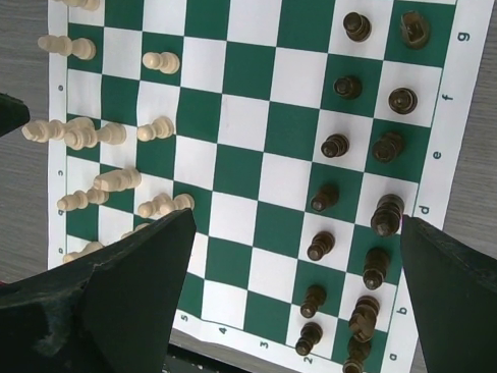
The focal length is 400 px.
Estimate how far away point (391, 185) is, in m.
0.266
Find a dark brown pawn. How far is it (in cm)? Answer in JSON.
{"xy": [313, 333], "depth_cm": 29.1}
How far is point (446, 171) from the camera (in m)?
0.254
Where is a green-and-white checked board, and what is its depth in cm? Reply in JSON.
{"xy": [250, 5], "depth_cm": 27.4}
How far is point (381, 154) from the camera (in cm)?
22.5
